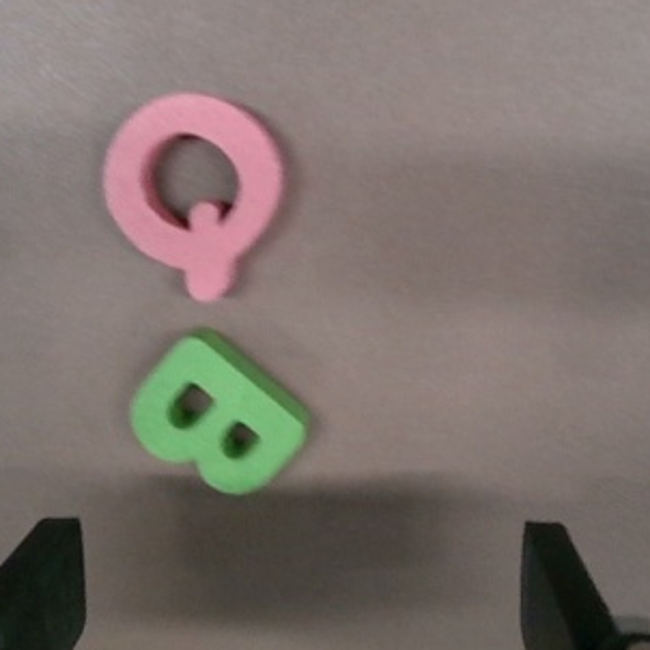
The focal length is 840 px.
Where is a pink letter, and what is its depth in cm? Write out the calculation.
Pixel: (205, 250)
Edges: (139, 249), (254, 118)
Apparent size = sqrt((254 - 139)^2 + (249 - 118)^2) = 174 px
True size ≈ 3.3 cm
Distance = focal length * true size / apparent size = 840 * 3.3 / 174 = 15.9 cm
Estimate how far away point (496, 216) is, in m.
0.165
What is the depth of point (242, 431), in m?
0.173
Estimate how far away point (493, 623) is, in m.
0.181
